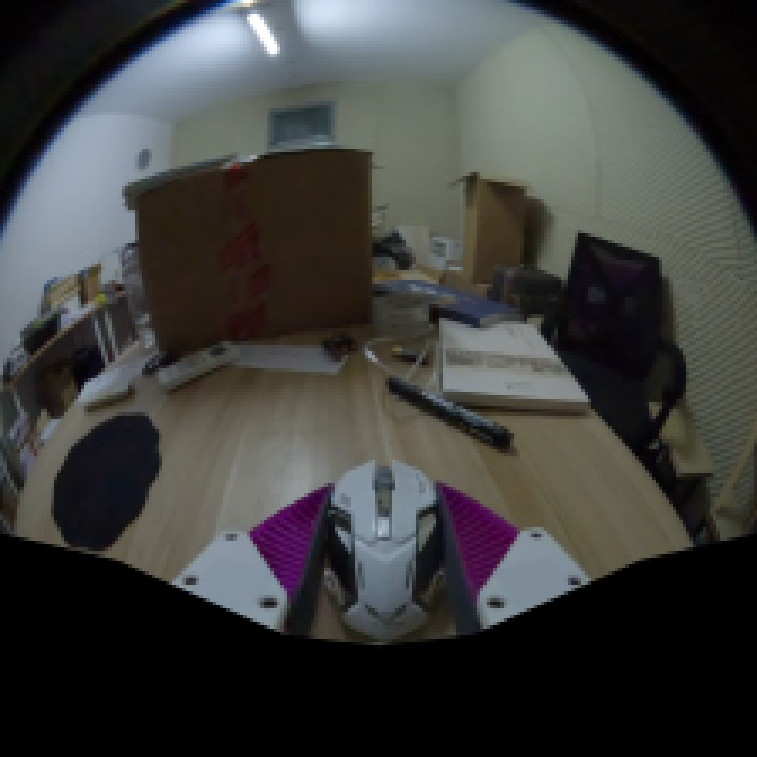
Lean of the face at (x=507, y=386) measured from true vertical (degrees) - 89 degrees
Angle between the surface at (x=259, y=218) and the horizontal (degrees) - 89 degrees
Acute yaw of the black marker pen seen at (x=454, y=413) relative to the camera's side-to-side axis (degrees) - 45 degrees
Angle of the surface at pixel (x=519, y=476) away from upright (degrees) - 90 degrees
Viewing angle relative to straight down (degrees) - 59 degrees
